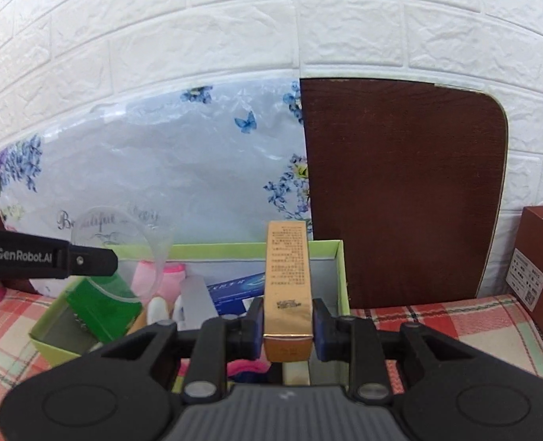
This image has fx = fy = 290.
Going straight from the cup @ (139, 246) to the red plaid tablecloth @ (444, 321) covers 0.347 m.
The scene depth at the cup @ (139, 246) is 0.311 m.
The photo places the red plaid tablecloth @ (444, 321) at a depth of 0.262 m.
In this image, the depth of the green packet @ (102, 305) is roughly 0.236 m.
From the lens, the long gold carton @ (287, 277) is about 0.140 m away.
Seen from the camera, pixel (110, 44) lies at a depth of 0.245 m.
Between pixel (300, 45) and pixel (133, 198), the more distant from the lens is pixel (133, 198).
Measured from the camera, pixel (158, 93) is 0.258 m away.
